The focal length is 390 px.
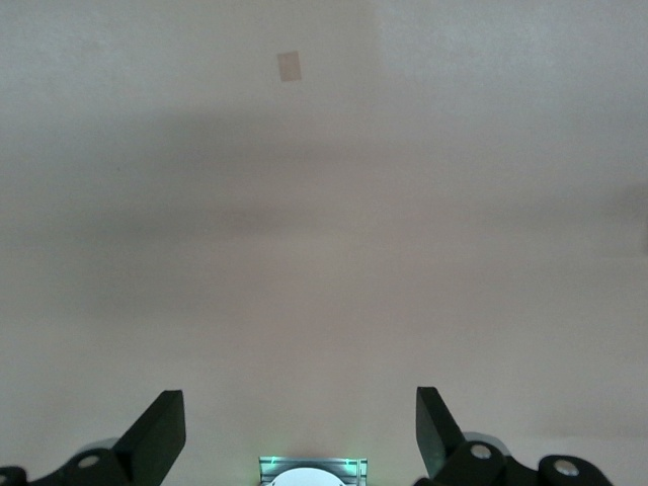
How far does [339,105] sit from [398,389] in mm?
439

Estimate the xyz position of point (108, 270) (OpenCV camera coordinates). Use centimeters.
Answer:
(-31.2, 3.3, 55.7)

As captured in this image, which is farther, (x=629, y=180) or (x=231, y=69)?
(x=629, y=180)

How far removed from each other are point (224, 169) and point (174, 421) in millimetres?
394

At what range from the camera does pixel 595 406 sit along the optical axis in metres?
0.630

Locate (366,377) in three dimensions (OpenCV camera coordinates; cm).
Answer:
(6.1, 20.5, 61.9)

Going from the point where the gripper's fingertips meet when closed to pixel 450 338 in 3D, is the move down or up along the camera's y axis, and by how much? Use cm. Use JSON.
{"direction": "down", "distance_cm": 7.4}

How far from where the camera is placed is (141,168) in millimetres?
495

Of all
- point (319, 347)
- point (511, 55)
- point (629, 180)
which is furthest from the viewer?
point (319, 347)

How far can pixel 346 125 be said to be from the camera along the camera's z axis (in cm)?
46.6

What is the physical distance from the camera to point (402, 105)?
1.496ft

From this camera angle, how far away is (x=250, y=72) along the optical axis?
446mm

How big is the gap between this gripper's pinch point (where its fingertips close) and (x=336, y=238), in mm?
370

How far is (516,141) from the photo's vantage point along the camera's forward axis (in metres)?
0.468

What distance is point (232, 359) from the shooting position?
0.613 m

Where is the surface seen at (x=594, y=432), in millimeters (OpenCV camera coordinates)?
(449, 311, 653)

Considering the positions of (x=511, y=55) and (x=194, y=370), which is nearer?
(x=511, y=55)

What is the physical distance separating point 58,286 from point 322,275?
1.273 ft

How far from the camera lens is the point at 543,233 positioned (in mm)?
514

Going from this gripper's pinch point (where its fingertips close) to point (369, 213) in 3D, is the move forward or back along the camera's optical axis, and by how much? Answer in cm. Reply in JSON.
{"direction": "forward", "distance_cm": 34.5}

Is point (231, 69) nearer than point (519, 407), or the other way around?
point (231, 69)

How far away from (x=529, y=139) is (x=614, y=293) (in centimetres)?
26.4

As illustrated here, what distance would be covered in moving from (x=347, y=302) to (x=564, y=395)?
38.8cm

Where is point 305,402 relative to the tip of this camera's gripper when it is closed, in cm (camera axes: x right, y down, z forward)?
(-2.6, 19.3, 48.1)

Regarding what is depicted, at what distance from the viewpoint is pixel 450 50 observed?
0.431 meters

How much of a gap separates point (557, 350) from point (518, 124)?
1.148 feet

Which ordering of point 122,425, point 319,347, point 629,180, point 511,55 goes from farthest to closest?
1. point 122,425
2. point 319,347
3. point 629,180
4. point 511,55
